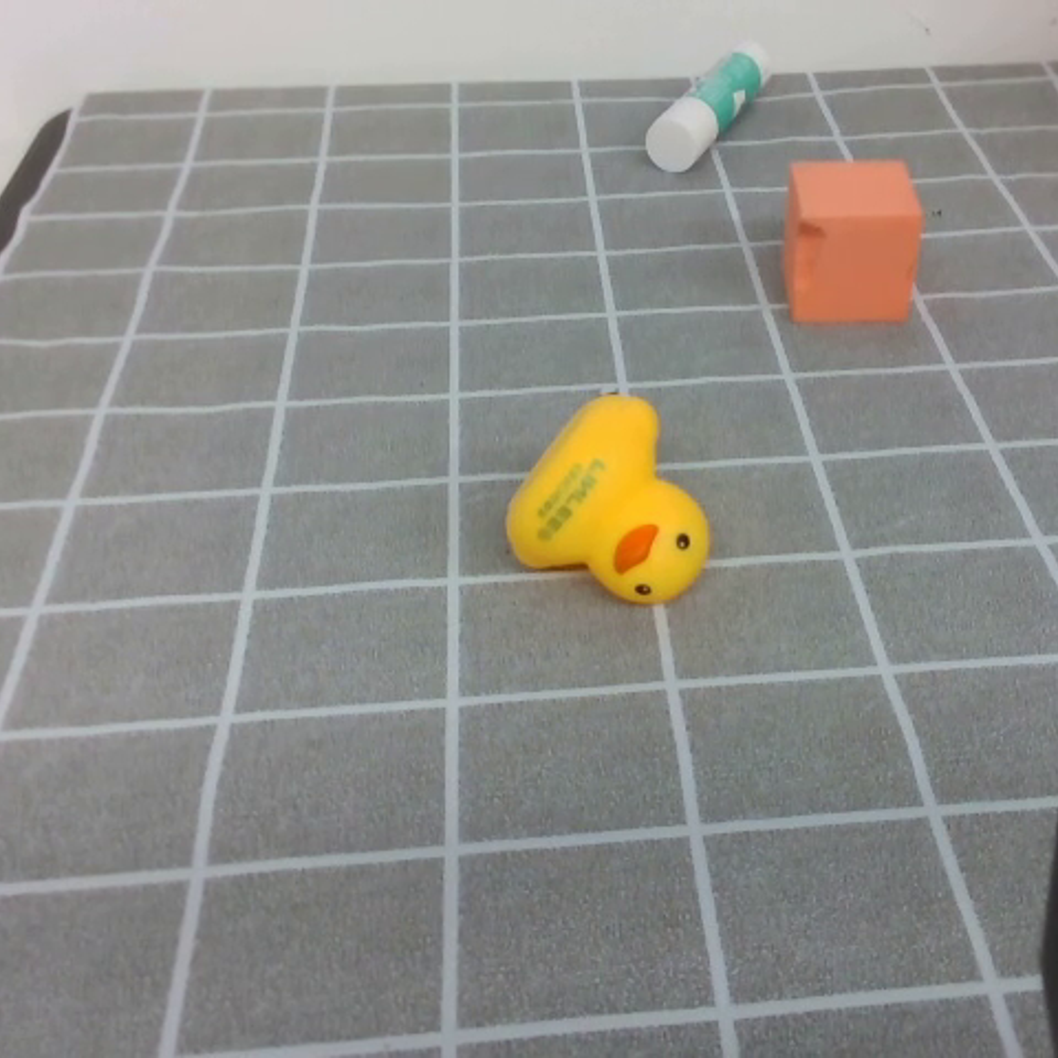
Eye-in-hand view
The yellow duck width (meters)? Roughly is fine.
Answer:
about 0.04 metres
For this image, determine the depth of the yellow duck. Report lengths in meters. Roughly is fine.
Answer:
about 0.30 metres
